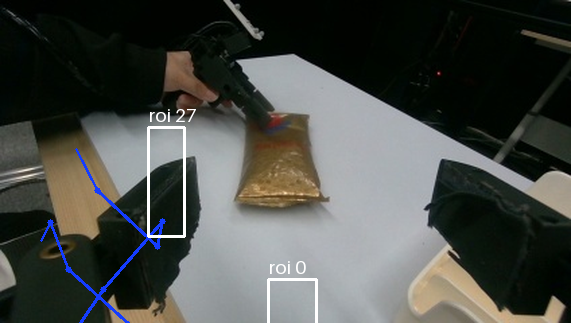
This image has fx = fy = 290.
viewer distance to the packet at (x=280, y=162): 333 mm
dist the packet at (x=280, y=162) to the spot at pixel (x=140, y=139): 186 mm
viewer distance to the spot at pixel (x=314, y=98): 550 mm
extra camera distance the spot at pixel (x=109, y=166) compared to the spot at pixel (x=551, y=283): 264 mm
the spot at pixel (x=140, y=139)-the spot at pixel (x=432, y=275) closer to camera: the spot at pixel (x=432, y=275)
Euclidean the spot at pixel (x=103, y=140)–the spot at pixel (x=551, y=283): 412 mm
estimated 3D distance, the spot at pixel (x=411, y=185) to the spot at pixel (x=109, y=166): 367 mm
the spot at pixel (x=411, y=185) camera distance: 383 mm
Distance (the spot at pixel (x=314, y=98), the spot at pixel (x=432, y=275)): 401 mm
